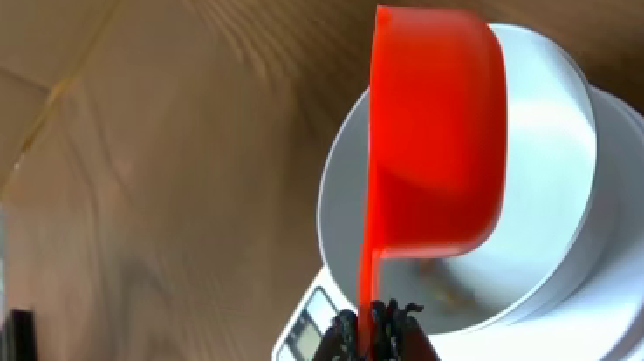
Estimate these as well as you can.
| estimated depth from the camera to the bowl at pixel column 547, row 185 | 22 cm |
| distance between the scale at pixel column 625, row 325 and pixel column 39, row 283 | 67 cm |
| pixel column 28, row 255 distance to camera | 75 cm |
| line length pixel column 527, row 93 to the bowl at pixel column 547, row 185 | 4 cm |
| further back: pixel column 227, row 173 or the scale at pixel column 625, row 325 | pixel column 227, row 173 |
